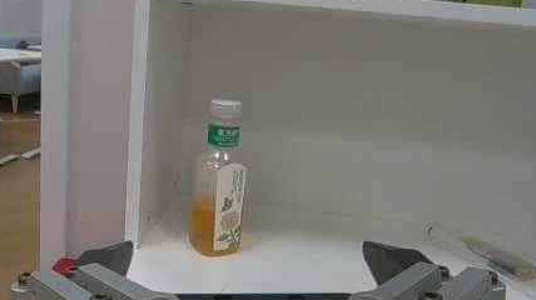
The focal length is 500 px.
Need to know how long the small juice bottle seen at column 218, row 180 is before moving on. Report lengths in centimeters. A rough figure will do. 21
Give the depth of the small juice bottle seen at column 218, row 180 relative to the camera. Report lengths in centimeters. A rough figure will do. 62
